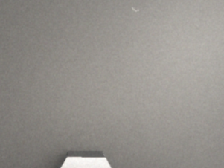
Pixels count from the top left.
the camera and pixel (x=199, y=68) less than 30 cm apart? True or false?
True
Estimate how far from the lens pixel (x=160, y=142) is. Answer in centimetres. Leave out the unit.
19.6
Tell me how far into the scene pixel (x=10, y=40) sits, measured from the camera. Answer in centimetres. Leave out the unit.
18.7
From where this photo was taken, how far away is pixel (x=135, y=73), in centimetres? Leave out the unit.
19.5
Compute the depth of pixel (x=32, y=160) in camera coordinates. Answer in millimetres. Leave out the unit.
186
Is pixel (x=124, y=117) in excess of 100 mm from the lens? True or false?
True
